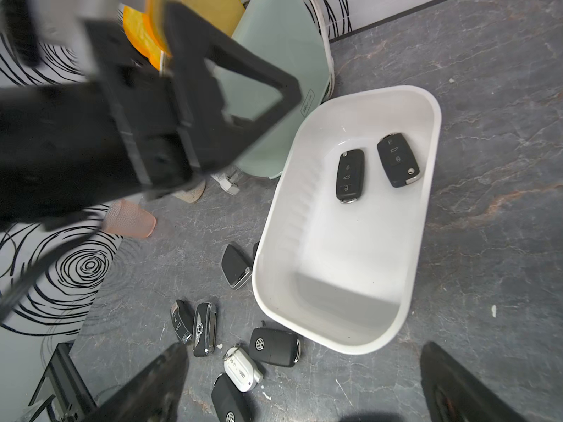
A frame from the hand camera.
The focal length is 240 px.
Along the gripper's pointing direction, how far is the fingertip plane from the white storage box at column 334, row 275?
15.5 cm
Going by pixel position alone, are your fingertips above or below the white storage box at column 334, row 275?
below
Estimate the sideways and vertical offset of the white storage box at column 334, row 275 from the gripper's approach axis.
3.3 cm right, 9.8 cm down
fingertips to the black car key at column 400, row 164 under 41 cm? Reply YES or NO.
YES
